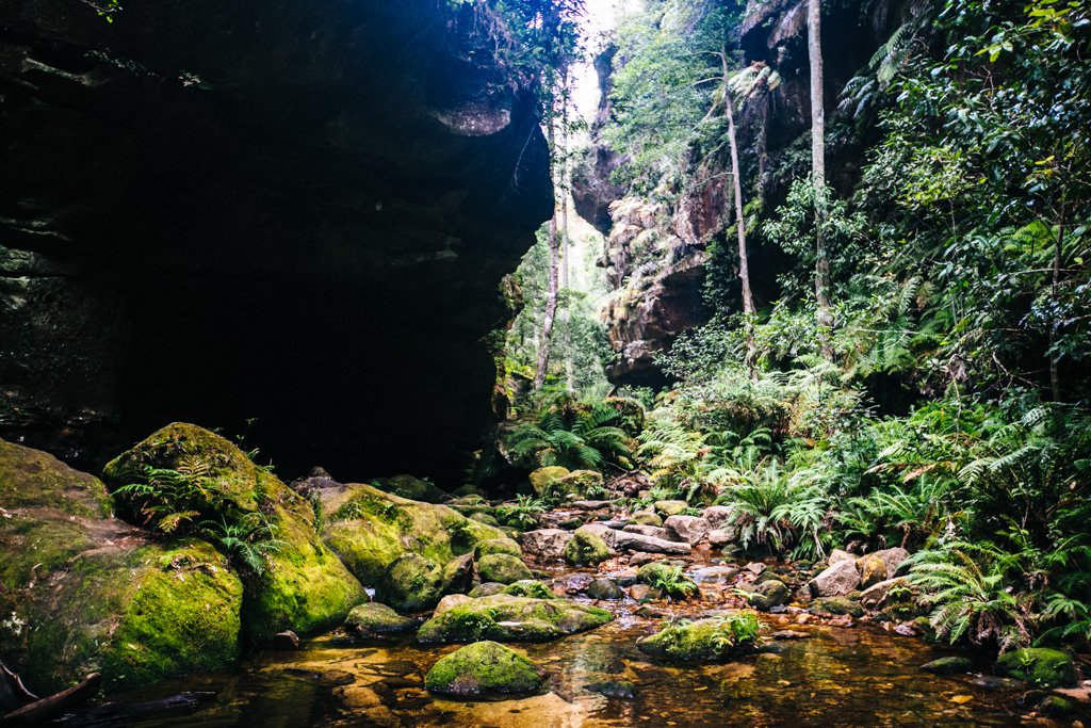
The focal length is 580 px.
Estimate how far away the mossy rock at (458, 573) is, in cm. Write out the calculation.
Edge pixels: (459, 555), (459, 593)
Physical size ≈ 35.2 cm
Size in the image = 593 - 555 = 38 px
Distance from the camera = focal length · physical size / size in the image = 580 · 35.2 / 38 = 537.3 cm
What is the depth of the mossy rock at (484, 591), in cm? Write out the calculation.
Edge pixels: (468, 593), (505, 587)
Physical size ≈ 34.4 cm
Size in the image = √((505 - 468)² + (593 - 587)²) = 37 px
Distance from the camera = focal length · physical size / size in the image = 580 · 34.4 / 37 = 539.2 cm
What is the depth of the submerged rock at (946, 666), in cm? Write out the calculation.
Edge pixels: (920, 666), (971, 663)
Physical size ≈ 33.0 cm
Size in the image = √((971 - 920)² + (666 - 663)²) = 51 px
Distance from the camera = focal length · physical size / size in the image = 580 · 33.0 / 51 = 375.3 cm
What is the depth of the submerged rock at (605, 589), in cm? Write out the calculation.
Edge pixels: (586, 592), (623, 592)
Physical size ≈ 36.5 cm
Size in the image = 623 - 586 = 37 px
Distance from the camera = focal length · physical size / size in the image = 580 · 36.5 / 37 = 572.2 cm
